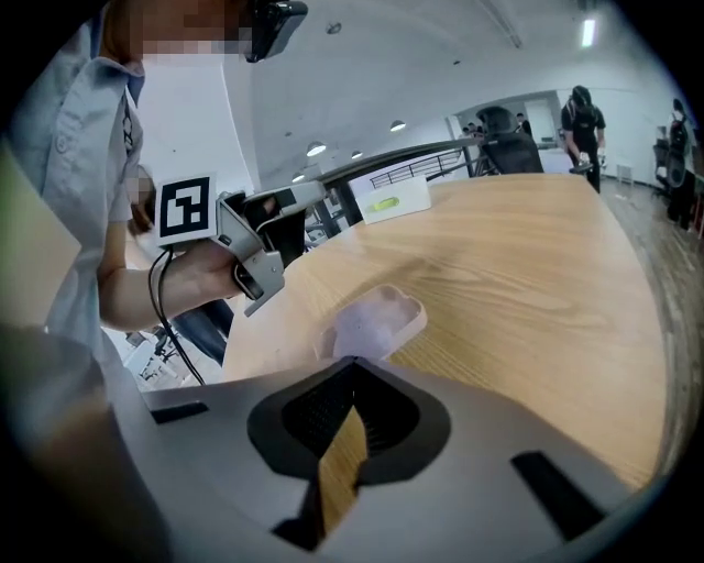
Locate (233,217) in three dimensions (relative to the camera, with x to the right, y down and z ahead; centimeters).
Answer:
(-10.3, -5.3, 11.9)

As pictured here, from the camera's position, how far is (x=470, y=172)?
1.229 meters

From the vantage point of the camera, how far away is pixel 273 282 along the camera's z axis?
0.157 m

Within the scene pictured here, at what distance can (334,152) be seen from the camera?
5877mm

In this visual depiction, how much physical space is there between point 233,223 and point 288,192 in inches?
2.51

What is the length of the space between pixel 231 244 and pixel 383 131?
305.85 inches

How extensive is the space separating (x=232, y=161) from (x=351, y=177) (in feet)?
16.352

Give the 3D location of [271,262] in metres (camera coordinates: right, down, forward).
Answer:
(-0.082, -0.016, 0.155)

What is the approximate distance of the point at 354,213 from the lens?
2.667 ft

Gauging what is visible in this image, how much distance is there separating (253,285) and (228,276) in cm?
2.8

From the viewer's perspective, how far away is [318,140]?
4.719 meters

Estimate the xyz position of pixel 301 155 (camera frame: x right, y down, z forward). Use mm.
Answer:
(-1948, -4647, 5269)

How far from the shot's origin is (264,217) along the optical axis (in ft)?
0.476

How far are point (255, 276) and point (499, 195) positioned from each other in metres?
0.583

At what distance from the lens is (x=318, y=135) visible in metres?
4.461

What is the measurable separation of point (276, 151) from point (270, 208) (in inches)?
241.08

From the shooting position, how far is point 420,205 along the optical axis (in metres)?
0.489

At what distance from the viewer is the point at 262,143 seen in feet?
11.322
